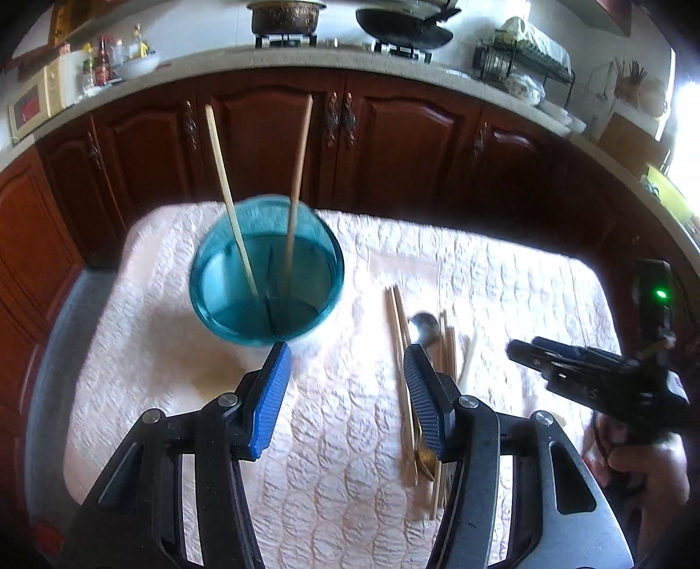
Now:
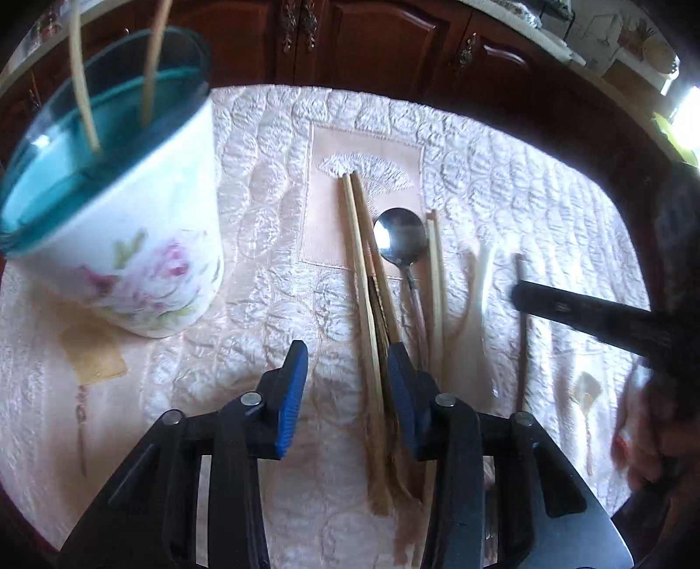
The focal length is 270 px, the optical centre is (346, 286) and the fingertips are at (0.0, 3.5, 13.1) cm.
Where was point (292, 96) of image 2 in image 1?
[355, 227]
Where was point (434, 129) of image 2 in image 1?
[448, 250]
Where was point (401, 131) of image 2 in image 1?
[426, 254]
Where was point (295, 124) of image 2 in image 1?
[358, 250]
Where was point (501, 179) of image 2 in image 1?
[493, 280]
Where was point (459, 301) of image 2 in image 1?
[458, 370]
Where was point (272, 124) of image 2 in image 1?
[343, 249]
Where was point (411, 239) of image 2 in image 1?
[430, 332]
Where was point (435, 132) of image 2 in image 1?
[448, 252]
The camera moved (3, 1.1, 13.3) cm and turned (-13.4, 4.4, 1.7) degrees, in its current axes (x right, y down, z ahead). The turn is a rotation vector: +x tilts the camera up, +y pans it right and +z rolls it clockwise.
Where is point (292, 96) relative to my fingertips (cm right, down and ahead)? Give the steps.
In image 1: (355, 227)
Lens distortion: too large to triangulate
Depth ≈ 19.6 cm
Right of the camera ≈ -4.9 cm
Down from the camera ≈ -17.2 cm
From the fingertips = (right, down, depth) − fingertips = (-4.9, -17.2, 19.6) − (0.0, 3.5, 13.1) = (-4.9, -20.7, 6.5) cm
Between the fingers? no
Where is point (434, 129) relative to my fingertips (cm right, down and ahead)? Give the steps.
In image 1: (448, 250)
Lens distortion: too large to triangulate
Depth ≈ 21.5 cm
Right of the camera ≈ 8.3 cm
Down from the camera ≈ -14.9 cm
From the fingertips = (right, down, depth) − fingertips = (8.3, -14.9, 21.5) − (0.0, 3.5, 13.1) = (8.3, -18.4, 8.4) cm
Between the fingers? no
